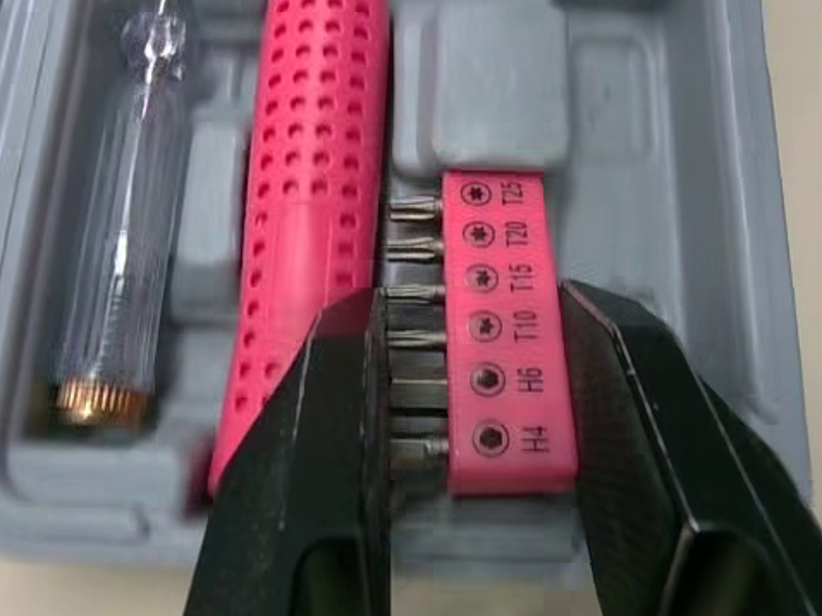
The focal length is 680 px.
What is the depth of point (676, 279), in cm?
11.3
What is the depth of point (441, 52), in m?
0.11
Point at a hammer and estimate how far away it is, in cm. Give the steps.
Pixel: (315, 176)
Endpoints: (248, 165), (383, 182)
Apparent size = √((383 − 248)² + (182 − 165)²) = 136 px
True size ≈ 2.1 cm
Depth = focal length × true size / apparent size = 680 × 2.1 / 136 = 10.5 cm
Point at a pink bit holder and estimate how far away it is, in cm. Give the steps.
Pixel: (511, 338)
Endpoints: (506, 173), (513, 495)
Apparent size = √((513 − 506)² + (495 − 173)²) = 322 px
True size ≈ 4.7 cm
Depth = focal length × true size / apparent size = 680 × 4.7 / 322 = 9.9 cm
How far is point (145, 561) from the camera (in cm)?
8.6
